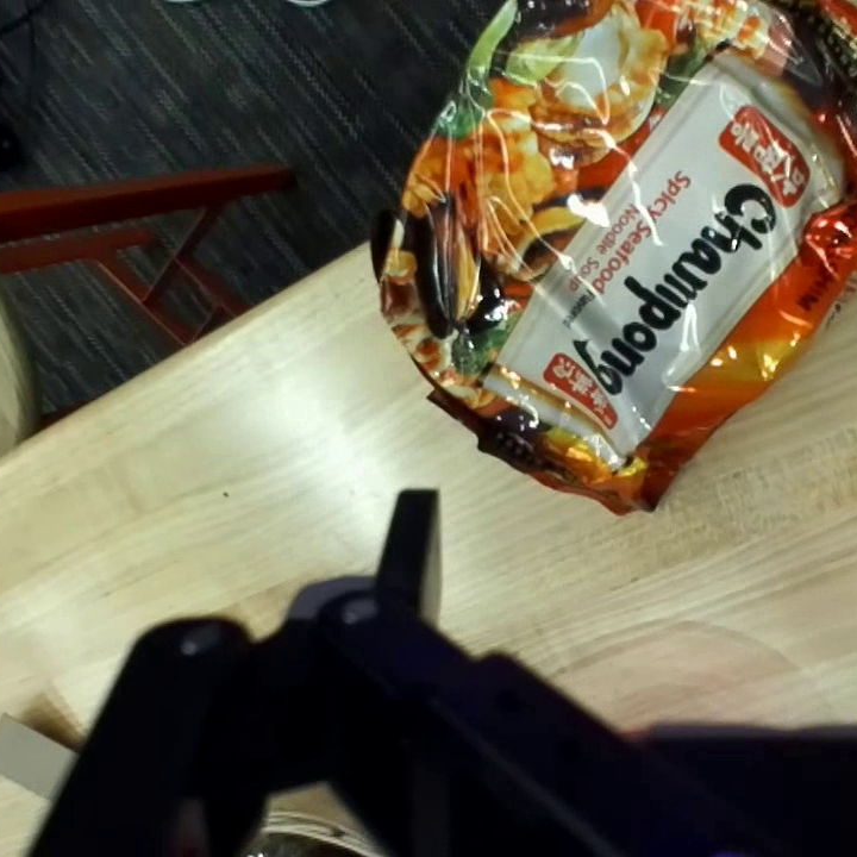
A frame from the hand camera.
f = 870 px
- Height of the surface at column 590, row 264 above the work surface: 4.4 cm
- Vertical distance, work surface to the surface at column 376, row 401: 0.0 cm
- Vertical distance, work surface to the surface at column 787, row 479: 0.0 cm
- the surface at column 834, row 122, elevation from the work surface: 3.1 cm
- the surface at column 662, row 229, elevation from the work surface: 4.3 cm
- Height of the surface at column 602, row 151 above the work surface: 4.2 cm
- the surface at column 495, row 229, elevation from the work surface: 4.3 cm
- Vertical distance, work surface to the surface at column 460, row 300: 4.3 cm
